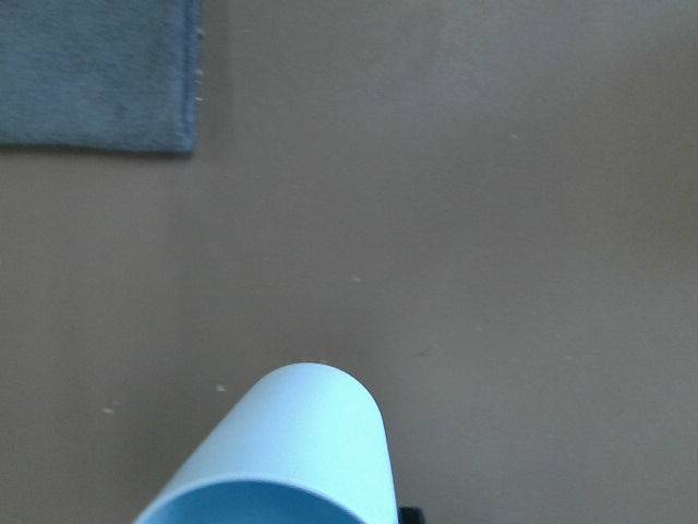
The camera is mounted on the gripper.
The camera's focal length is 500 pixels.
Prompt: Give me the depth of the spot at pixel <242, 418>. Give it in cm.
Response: Close to 16.6 cm.

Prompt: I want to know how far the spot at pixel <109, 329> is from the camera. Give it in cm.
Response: The depth is 22.9 cm.

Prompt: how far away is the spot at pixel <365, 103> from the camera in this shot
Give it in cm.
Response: Approximately 21.9 cm.

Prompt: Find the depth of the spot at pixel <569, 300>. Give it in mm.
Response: Approximately 219 mm.

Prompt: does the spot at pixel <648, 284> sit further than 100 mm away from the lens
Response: yes

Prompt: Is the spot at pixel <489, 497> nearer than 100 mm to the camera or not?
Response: no

